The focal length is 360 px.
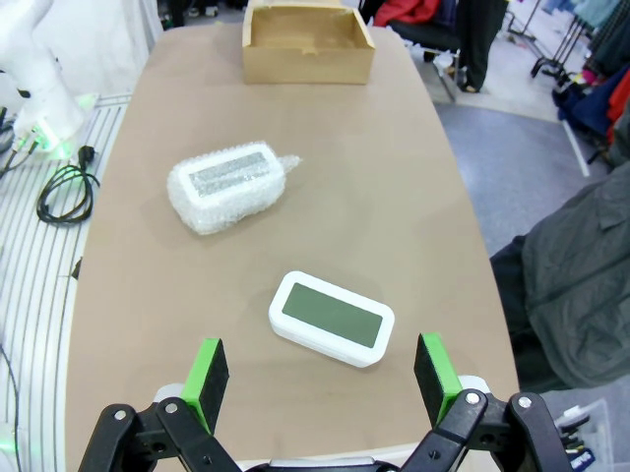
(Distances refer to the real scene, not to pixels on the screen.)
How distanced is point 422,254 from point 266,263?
0.715 ft

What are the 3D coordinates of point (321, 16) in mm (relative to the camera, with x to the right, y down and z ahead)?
(14, -501, 684)

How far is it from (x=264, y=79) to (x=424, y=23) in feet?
5.872

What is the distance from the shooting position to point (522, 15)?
10.625 feet

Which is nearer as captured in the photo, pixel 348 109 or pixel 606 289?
pixel 606 289

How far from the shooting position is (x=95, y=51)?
1456 mm

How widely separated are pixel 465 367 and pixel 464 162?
1710mm

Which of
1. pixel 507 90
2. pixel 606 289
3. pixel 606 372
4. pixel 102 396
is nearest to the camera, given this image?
pixel 102 396

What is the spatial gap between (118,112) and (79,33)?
3.864 feet

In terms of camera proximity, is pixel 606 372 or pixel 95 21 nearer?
pixel 606 372

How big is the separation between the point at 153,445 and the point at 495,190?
204.9 cm

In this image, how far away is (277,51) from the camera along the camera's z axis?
575mm

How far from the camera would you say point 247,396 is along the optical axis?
381mm

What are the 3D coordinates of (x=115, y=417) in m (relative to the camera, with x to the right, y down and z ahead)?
(-0.054, 0.047, 0.078)

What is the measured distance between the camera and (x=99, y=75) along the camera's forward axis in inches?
62.52

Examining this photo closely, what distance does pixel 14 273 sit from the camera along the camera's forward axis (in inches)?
21.42

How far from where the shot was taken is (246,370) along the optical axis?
396mm

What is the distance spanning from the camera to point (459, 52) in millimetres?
2046

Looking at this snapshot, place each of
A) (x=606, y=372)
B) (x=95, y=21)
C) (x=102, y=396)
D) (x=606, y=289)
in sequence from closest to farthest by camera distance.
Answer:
1. (x=102, y=396)
2. (x=606, y=289)
3. (x=606, y=372)
4. (x=95, y=21)

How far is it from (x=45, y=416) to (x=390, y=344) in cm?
57.9

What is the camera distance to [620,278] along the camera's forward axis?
0.382m

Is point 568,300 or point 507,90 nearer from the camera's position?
point 568,300

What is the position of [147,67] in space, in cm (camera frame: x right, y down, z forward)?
(-36.3, -38.0, 65.2)
